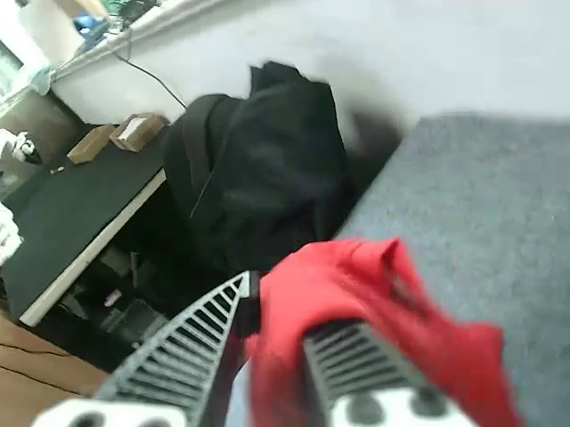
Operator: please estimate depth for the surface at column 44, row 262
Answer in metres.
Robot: 0.939 metres
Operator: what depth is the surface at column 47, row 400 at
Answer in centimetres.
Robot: 102.2 centimetres
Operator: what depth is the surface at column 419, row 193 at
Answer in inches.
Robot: 17.9 inches
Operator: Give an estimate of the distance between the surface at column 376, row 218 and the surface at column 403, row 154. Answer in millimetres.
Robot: 107 millimetres
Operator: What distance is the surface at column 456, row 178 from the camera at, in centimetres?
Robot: 44.2 centimetres
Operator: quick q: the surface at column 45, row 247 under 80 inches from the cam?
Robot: yes
